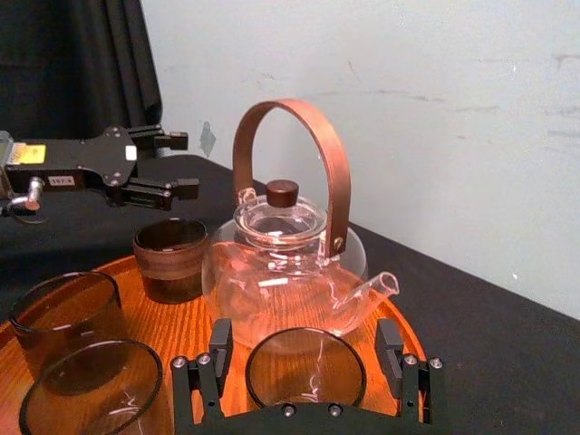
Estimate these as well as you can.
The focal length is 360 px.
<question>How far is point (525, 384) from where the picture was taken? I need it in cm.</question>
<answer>Approximately 25.7 cm.</answer>
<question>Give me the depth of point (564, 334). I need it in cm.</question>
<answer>Roughly 30.4 cm.</answer>
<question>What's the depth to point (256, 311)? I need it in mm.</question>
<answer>The depth is 261 mm.</answer>
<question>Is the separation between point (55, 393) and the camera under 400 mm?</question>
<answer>yep</answer>
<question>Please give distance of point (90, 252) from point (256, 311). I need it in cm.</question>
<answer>Close to 27.2 cm.</answer>
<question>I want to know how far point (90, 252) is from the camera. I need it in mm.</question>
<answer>Maybe 424 mm.</answer>
